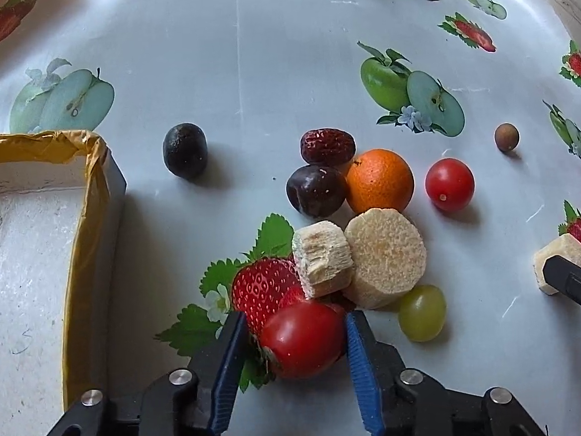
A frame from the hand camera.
Would you say the dark plum located at column 316, row 191 is wider than 2.1 inches?
no

What should the robot do to move the dark plum located at column 316, row 191 to where the wrinkled red date located at column 327, row 146 is? Give the distances along the camera's left/right, up/down and forward/back. Use inches.
right 0.3 / up 1.0 / forward 0.7

